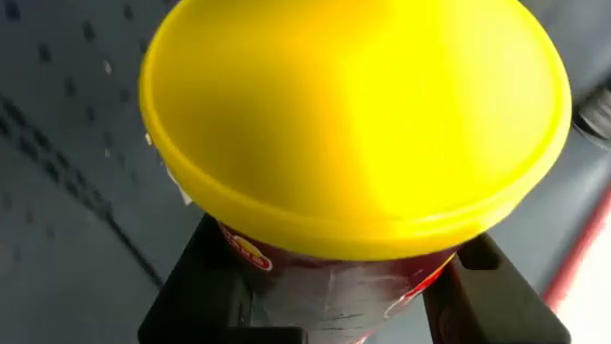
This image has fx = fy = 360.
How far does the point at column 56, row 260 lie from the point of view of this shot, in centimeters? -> Somewhere near 27.5 centimeters.
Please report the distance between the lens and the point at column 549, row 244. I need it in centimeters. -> The camera is 28.1 centimeters from the point at column 549, row 244.
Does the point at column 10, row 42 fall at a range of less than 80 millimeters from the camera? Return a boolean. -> false
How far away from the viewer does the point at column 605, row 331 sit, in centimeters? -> 26.4 centimeters.
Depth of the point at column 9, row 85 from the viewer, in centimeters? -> The point at column 9, row 85 sits about 20.9 centimeters away.
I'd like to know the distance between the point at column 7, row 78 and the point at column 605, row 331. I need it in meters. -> The distance is about 0.436 meters.
